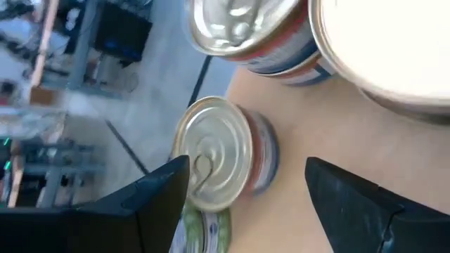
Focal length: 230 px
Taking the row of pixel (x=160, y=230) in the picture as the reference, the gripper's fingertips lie above it.
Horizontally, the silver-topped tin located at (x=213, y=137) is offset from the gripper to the left.
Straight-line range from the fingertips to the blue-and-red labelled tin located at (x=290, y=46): 0.064 meters.
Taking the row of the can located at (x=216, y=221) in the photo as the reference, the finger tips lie above it.
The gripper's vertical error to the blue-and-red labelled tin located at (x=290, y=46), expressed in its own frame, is 0.055 meters up.
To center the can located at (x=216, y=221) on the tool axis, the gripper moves 0.019 meters to the left and 0.080 meters down.
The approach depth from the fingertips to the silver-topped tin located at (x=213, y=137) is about 0.061 meters.
